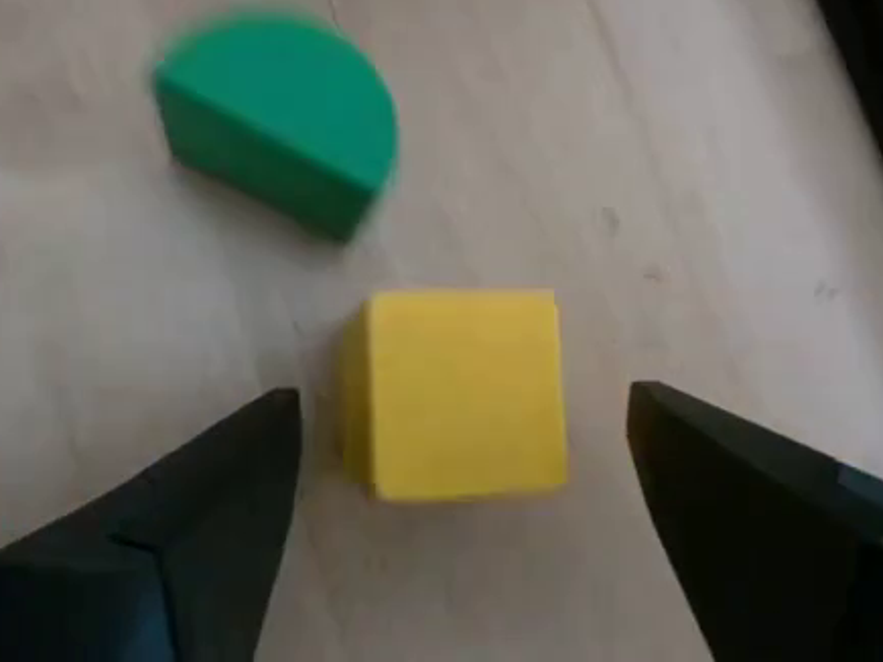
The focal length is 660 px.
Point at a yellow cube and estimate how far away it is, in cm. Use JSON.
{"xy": [461, 388], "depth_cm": 9.6}
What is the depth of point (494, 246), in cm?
13.4
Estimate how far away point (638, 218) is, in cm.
14.4
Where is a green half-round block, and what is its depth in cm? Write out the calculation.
Location: (283, 118)
Edges: (169, 49), (393, 168)
Apparent size = sqrt((393 - 169)**2 + (168 - 49)**2) = 254 px
Physical size ~ 3.7 cm
Distance from the camera = focal length * physical size / apparent size = 660 * 3.7 / 254 = 9.6 cm
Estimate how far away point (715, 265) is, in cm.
14.7
